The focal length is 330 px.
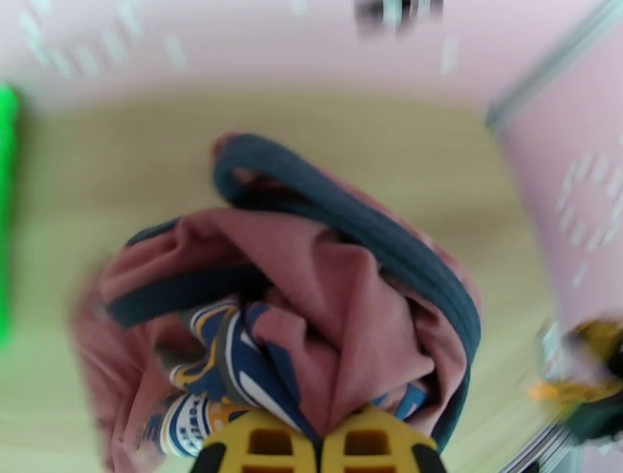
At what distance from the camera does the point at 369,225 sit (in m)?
0.095

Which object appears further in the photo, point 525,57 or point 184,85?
point 525,57

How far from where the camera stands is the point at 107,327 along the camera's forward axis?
28.7 cm

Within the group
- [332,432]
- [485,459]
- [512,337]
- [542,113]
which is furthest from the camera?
[542,113]

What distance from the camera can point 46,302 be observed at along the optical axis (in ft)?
0.877

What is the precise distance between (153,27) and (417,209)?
447mm

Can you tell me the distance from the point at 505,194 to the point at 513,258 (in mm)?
133

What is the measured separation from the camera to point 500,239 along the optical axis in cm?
51.1

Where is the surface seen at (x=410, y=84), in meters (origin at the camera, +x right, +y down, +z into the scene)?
(0.171, -0.292, 0.532)

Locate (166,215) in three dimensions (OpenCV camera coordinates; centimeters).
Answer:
(-17.5, -3.3, 34.9)

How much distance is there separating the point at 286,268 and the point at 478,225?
49.9 centimetres

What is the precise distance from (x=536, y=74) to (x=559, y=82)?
0.191ft

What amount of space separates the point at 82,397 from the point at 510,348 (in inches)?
23.98

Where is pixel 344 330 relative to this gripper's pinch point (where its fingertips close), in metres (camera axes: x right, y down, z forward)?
(0.005, -0.026, -0.009)

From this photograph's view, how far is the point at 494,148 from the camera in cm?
59.8

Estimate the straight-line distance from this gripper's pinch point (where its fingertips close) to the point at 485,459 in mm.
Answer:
483

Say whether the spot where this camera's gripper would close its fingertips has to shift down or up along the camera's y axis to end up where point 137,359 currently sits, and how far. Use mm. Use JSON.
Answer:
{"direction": "down", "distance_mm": 73}

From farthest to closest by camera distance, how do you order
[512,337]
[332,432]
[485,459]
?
[512,337], [485,459], [332,432]

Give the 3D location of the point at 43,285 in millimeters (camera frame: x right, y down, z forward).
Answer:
(-320, 50, 271)

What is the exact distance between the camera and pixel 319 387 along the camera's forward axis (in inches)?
2.94

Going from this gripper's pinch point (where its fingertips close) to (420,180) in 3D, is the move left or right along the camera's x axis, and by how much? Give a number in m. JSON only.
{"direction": "right", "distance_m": 0.158}

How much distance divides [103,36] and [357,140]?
398 mm

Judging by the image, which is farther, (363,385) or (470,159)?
(470,159)

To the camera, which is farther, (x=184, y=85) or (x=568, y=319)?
(x=568, y=319)

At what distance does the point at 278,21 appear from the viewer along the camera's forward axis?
0.349 meters

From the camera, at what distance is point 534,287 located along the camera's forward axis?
50.9cm

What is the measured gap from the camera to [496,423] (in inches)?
15.54
